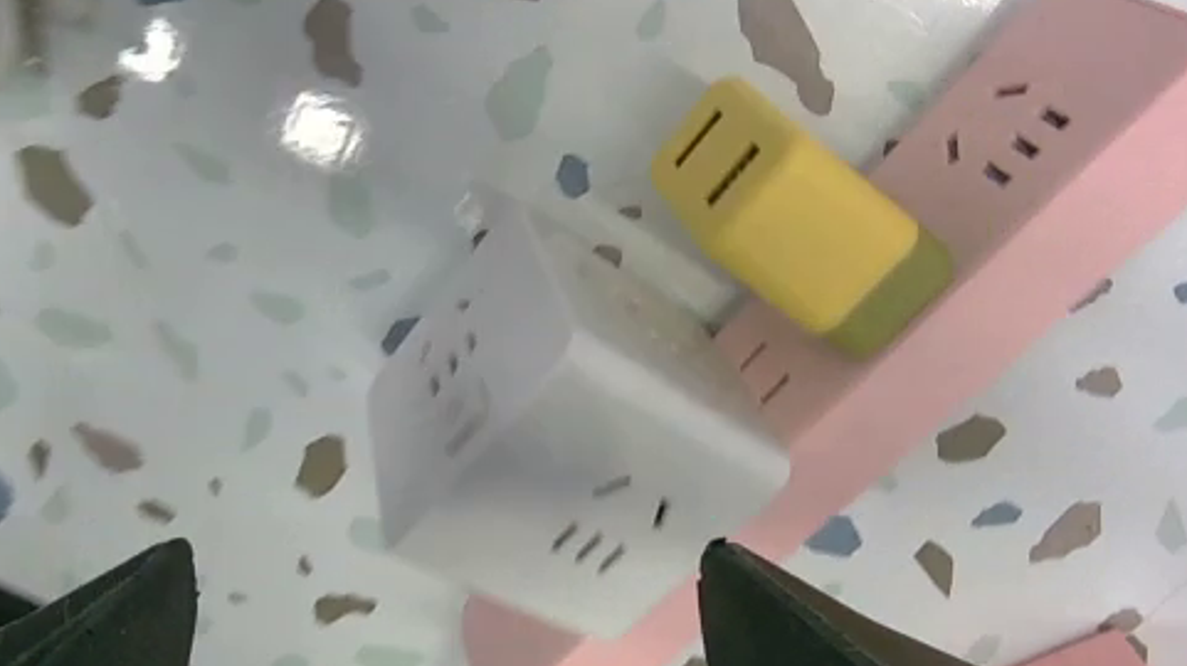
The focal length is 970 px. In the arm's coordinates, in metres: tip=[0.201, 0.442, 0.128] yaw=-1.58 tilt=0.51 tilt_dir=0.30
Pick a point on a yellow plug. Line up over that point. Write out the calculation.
Yellow plug: pixel (766, 201)
Where the gripper would land: (475, 483)
Offset right in the image ~ 0.047 m
Offset up in the image ~ 0.050 m
Image right, in the arm's axes = (cos(yaw), sin(yaw)) = (cos(-1.58), sin(-1.58)) = (-0.009, -1.000)
Image up, in the arm's axes = (-sin(yaw), cos(yaw)) = (1.000, -0.009)
Move = offset right * image right + offset up * image up = 0.047 * (-0.009, -1.000) + 0.050 * (1.000, -0.009) = (0.050, -0.047) m
Goal = tip + move = (0.201, 0.442) + (0.050, -0.047) = (0.251, 0.395) m
Distance to move = sqrt(0.050**2 + (-0.047)**2) = 0.069 m
Lined up already (within 0.02 m)? 0.069 >= 0.02, so no
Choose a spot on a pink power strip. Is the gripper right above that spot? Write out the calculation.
Pink power strip: pixel (1067, 146)
Where the gripper would land: (475, 483)
Offset right in the image ~ 0.098 m
Offset up in the image ~ 0.059 m
Image right, in the arm's axes = (cos(yaw), sin(yaw)) = (cos(-1.58), sin(-1.58)) = (-0.009, -1.000)
Image up, in the arm's axes = (-sin(yaw), cos(yaw)) = (1.000, -0.009)
Move = offset right * image right + offset up * image up = 0.098 * (-0.009, -1.000) + 0.059 * (1.000, -0.009) = (0.058, -0.099) m
Goal = tip + move = (0.201, 0.442) + (0.058, -0.099) = (0.259, 0.343) m
Distance to move = sqrt(0.058**2 + (-0.099)**2) = 0.115 m
Lined up (within 0.02 m)? 0.115 >= 0.02, so no
